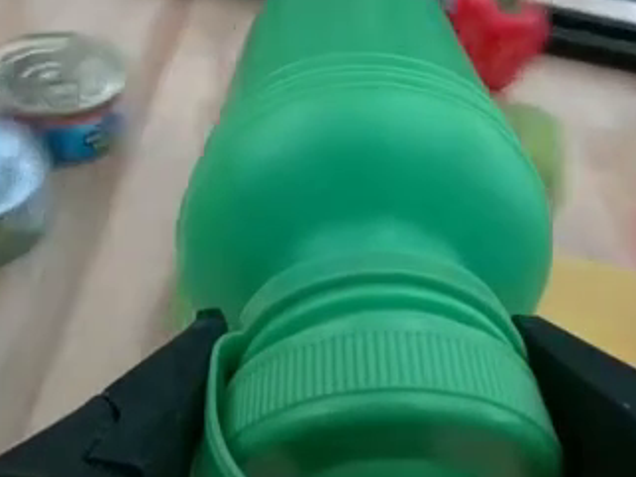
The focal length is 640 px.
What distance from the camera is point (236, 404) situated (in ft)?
0.249

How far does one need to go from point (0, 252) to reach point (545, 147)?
302 mm

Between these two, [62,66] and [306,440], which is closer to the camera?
[306,440]

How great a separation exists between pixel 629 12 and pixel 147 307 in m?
0.647

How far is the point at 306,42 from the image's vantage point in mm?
132

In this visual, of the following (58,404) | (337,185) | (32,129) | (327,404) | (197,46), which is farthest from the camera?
(197,46)

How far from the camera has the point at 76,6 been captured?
0.507m

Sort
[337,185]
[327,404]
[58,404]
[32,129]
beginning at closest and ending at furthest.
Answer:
[327,404] < [337,185] < [58,404] < [32,129]

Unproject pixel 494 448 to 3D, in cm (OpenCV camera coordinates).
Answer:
(2.0, 2.3, 7.2)

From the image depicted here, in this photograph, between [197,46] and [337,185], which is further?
[197,46]

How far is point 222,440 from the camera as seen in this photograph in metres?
0.073

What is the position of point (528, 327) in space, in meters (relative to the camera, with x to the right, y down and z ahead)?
(0.032, 0.013, 0.098)

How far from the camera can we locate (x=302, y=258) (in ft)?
0.321

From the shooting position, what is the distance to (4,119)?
34.8 centimetres

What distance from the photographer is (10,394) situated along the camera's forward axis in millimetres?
275

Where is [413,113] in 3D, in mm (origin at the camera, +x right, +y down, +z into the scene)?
(15, -20, 104)

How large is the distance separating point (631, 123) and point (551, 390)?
1.775 ft

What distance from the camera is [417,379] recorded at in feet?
0.233

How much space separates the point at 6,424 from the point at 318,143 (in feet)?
0.754

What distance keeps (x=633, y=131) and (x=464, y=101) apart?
0.500 metres

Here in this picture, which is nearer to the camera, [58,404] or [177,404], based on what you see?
[177,404]

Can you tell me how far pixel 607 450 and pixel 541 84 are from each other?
552 millimetres

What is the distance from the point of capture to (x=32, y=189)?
31.6cm
